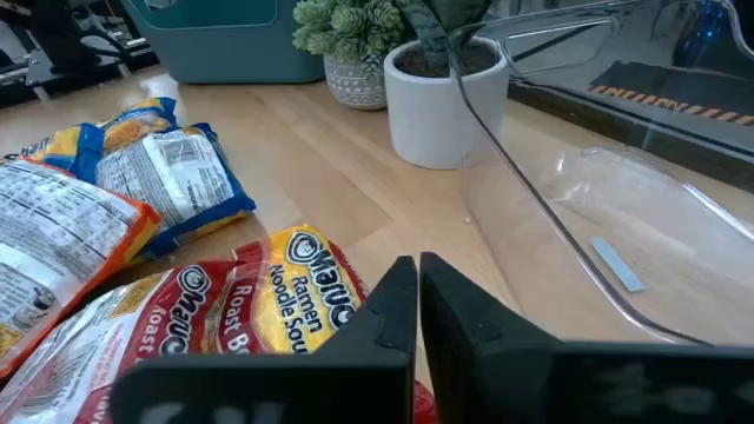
Estimate how far the orange Maruchan packet near (x=77, y=229) sits to the left or right of the gripper tips. Give it in cm. No need to be exact. Answer in JSON. Positive means right. Answer: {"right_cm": -18}
What is the forward (approach-axis) distance from the jaw tips to the orange Maruchan packet near (x=77, y=229) in cm? No need to be exact. Answer in JSON. Answer: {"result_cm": 10}
